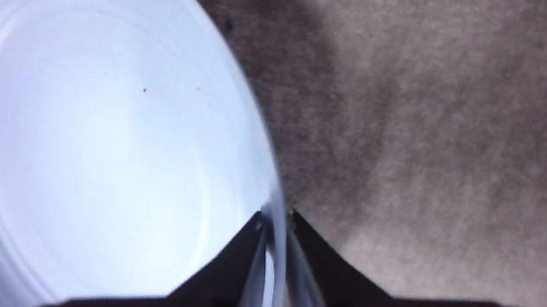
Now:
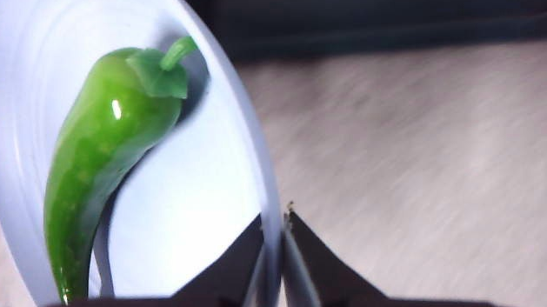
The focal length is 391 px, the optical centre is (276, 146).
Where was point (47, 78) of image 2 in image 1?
out of view
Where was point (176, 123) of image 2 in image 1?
out of view
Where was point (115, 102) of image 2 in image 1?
out of view
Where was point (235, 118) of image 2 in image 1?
moved
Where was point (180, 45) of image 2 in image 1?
out of view
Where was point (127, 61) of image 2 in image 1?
out of view
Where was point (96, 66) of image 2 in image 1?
out of view
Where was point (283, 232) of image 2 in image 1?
on the gripper
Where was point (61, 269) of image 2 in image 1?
out of view
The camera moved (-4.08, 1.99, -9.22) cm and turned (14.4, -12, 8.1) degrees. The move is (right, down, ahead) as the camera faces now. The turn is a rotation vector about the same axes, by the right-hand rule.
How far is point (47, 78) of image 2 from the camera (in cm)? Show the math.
In image 1: out of view, so can't triangulate
Depth ≈ 19.7 cm
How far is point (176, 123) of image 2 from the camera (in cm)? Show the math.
In image 1: out of view, so can't triangulate
Depth ≈ 16.3 cm
